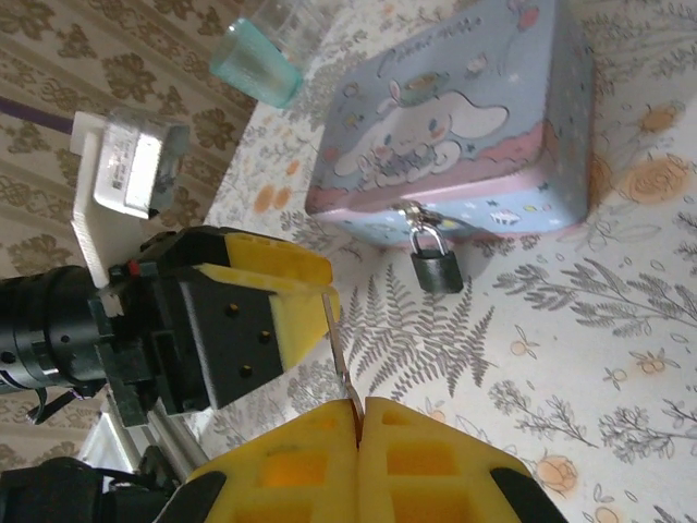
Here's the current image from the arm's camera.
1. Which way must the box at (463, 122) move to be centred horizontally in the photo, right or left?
Left.
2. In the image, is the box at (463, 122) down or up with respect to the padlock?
Up.
